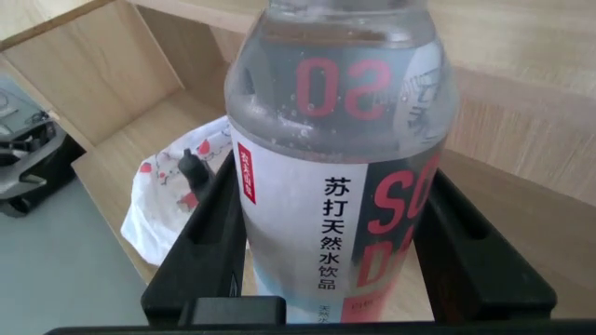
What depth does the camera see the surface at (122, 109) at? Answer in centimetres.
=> 76.9 cm.
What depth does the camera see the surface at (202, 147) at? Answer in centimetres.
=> 52.2 cm.
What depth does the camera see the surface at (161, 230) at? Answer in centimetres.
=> 42.6 cm.
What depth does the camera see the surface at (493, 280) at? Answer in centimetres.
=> 6.9 cm.
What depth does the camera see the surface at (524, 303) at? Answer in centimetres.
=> 6.4 cm.
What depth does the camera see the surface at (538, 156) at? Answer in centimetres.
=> 40.7 cm.
